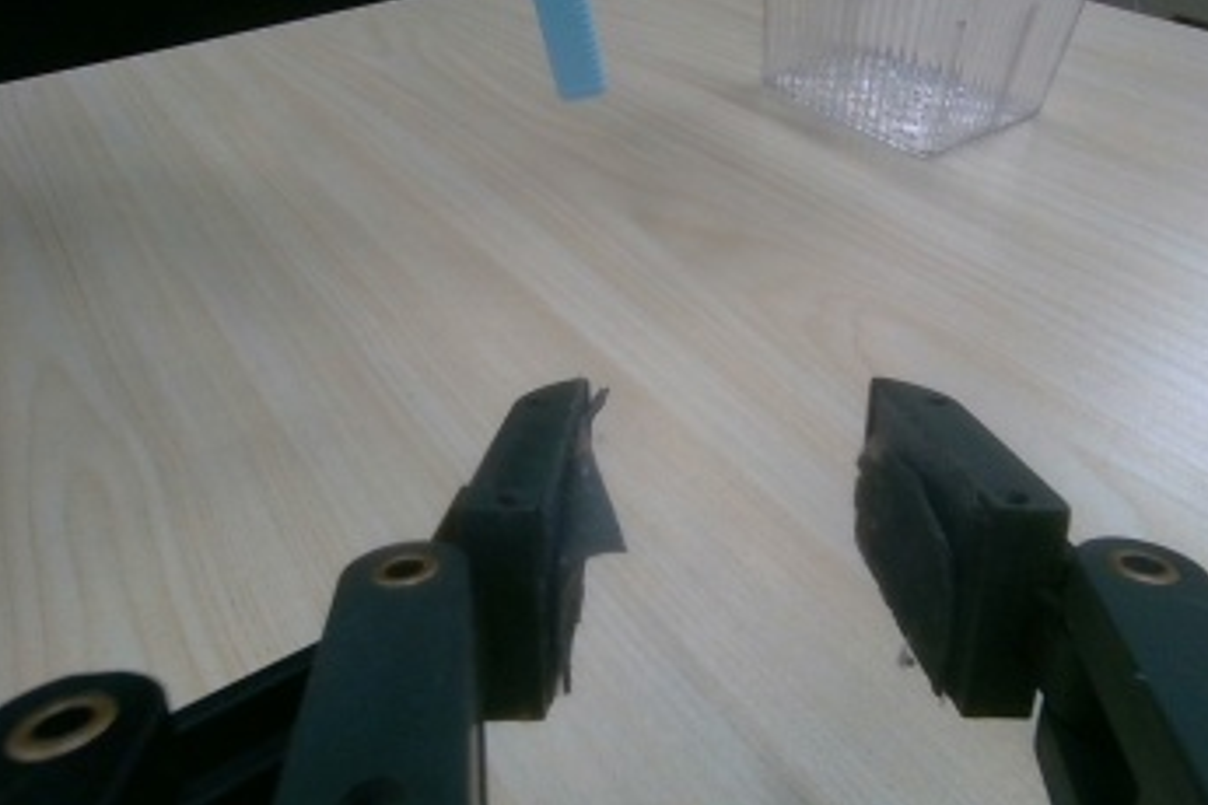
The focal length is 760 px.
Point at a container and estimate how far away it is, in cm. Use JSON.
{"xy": [919, 47], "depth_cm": 27.2}
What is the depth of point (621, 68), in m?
0.355
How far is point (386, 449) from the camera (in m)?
0.186
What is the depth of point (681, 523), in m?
0.171
